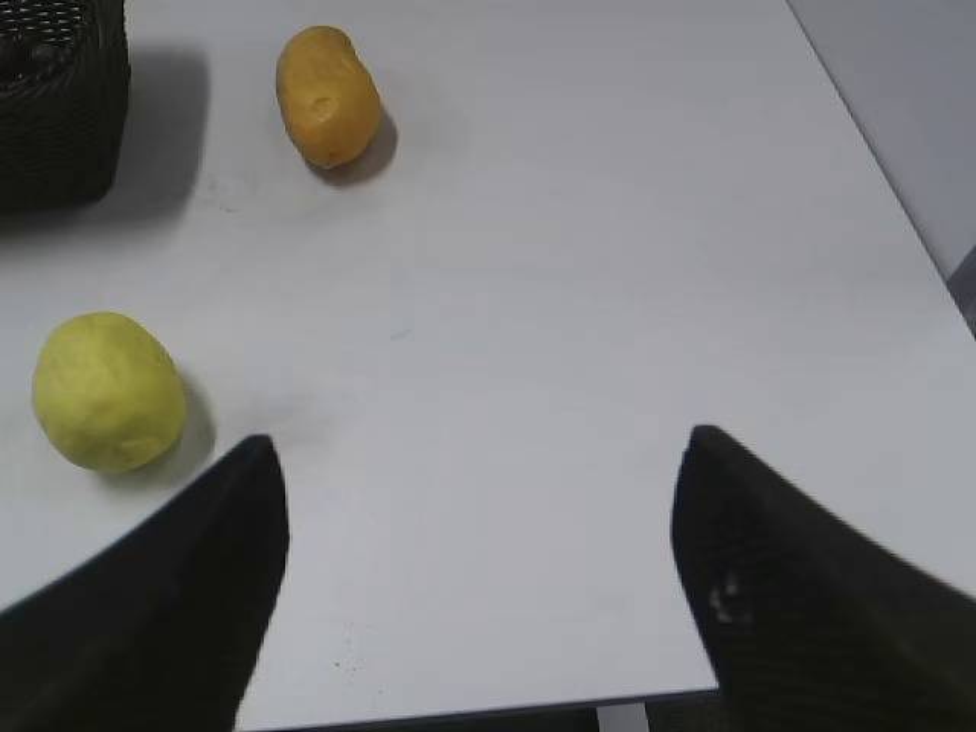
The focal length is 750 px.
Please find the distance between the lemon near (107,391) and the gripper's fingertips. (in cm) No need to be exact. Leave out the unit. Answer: 25
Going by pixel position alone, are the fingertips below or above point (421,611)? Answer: above
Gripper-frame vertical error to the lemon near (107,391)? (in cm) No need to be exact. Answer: down: 8
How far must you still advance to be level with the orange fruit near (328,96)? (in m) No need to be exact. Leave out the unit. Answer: 0.33
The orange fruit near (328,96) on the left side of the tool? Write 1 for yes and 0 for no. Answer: 1
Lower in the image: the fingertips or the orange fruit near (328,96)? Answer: the fingertips
